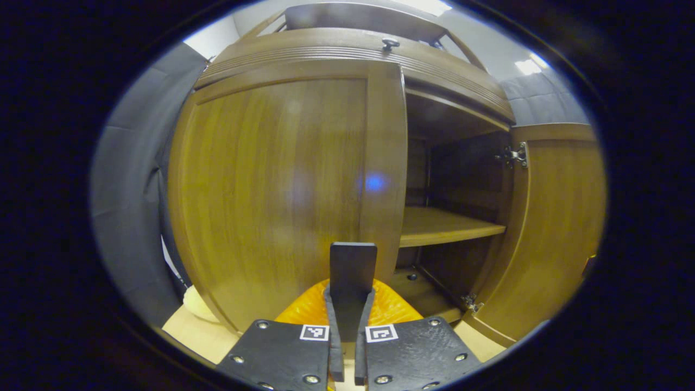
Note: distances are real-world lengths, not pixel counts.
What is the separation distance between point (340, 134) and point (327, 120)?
19 mm

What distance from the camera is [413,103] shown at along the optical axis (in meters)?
0.231

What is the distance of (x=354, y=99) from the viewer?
130 mm

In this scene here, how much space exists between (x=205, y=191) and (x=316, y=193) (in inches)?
4.75

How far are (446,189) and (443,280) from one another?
33.3cm

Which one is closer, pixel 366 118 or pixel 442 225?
pixel 366 118

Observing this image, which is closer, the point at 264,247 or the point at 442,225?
the point at 264,247

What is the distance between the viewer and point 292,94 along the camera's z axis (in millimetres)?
129

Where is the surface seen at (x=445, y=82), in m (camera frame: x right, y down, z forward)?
(0.151, -0.203, 0.175)

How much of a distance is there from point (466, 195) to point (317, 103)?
43.7 cm

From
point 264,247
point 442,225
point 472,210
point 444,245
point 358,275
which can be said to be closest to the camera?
point 358,275

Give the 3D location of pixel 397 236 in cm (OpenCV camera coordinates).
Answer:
(4.2, 3.6, 13.9)

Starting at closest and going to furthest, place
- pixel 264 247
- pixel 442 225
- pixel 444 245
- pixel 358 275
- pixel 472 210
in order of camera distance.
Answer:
pixel 358 275 < pixel 264 247 < pixel 442 225 < pixel 472 210 < pixel 444 245

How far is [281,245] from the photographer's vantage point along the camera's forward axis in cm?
14.0

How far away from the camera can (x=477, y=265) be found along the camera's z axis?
307 millimetres

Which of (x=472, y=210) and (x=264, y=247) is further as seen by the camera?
(x=472, y=210)

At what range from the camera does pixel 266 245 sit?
0.140 meters

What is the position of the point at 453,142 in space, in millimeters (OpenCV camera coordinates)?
(324, -195, 433)

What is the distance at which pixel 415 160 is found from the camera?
58.6 centimetres

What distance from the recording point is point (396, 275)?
586 millimetres

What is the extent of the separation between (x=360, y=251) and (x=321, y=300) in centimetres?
5.1

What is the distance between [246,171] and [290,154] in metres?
0.044

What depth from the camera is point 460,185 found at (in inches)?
16.32
